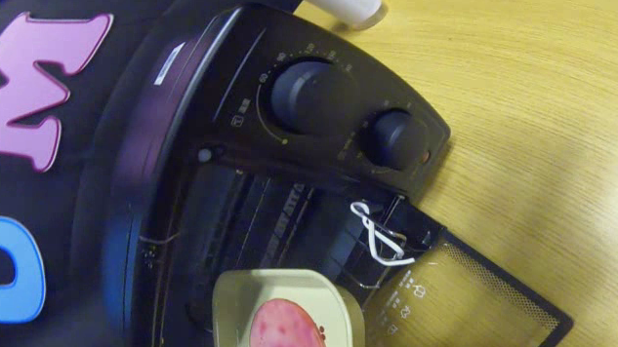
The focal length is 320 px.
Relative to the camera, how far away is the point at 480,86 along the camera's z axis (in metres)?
0.238

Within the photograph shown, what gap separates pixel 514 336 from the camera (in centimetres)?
16.0

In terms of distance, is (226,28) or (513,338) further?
(513,338)

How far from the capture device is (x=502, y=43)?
230 mm

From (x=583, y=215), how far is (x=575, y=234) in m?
0.016

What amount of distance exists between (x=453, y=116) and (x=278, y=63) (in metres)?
0.181

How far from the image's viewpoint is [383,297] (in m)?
0.251

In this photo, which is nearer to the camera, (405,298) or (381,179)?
(381,179)

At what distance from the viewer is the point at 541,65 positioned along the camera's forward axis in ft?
0.653

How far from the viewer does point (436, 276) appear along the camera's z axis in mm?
221

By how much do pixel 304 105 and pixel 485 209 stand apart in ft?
0.543

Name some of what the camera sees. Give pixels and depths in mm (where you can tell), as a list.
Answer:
- round pale wooden table (597, 129): 157 mm
- black toaster oven (267, 177)
- cream square plate (237, 314): 213 mm

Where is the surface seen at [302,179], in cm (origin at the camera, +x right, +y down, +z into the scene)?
(-0.4, 0.4, 16.5)

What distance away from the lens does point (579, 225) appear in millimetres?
154

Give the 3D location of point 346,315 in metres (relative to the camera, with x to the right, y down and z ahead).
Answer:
(0.016, 0.073, 0.131)

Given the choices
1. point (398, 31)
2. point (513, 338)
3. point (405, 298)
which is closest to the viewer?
point (513, 338)

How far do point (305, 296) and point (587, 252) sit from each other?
0.189 metres

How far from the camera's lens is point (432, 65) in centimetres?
28.0
